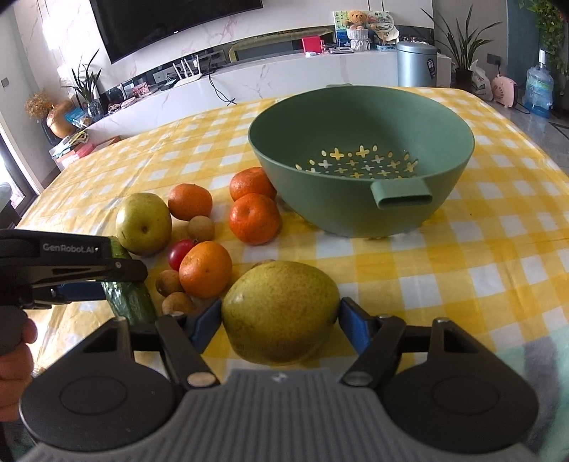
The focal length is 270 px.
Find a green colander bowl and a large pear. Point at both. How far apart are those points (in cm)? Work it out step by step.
Green colander bowl: at (355, 210), depth: about 16.7 cm
Large pear: at (280, 313), depth: about 11.4 cm
Offset across the image: about 7.0 cm
Depth offset = 16.7 - 11.4 = 5.3 cm
Distance = sqrt(offset across the image^2 + depth offset^2) = sqrt(7.0^2 + 5.3^2) = 8.8 cm
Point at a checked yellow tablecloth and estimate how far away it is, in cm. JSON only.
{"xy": [479, 277], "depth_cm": 16.9}
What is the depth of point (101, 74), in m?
1.54
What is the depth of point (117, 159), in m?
0.50
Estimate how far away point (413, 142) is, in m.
0.26
